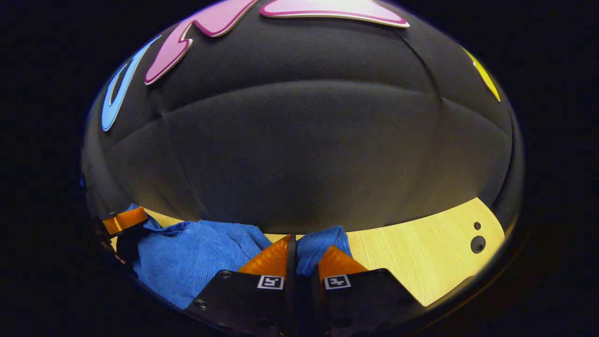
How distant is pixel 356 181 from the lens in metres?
0.162

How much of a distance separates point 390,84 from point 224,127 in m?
0.168

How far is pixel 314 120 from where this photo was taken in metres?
0.124

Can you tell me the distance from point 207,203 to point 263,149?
15.1 centimetres

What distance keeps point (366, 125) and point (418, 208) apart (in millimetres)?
197

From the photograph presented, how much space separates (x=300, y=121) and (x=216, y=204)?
182 millimetres

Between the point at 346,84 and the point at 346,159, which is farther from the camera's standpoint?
the point at 346,159

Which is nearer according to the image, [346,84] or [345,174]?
[346,84]

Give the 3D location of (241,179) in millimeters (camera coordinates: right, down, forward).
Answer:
(-69, 10, 167)

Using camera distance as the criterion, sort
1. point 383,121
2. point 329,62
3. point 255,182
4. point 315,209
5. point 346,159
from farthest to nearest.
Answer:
point 315,209 → point 255,182 → point 346,159 → point 383,121 → point 329,62

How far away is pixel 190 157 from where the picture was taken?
0.501 ft

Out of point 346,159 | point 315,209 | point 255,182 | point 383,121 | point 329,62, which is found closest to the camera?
point 329,62

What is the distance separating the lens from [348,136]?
0.430 feet

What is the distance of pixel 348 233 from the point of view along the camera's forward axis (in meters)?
0.208

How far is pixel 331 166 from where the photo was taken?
0.497 feet

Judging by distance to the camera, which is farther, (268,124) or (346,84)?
(268,124)

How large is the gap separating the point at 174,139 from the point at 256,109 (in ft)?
0.406

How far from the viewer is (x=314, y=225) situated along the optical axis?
0.698 ft

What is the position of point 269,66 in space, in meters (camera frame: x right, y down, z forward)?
(-0.026, -0.102, 0.095)

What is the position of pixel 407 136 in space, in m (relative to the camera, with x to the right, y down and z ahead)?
(0.113, -0.043, 0.124)

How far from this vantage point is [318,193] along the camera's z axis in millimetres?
174

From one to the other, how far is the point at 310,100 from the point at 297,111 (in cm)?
1.5

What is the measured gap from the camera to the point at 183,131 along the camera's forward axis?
0.131 meters
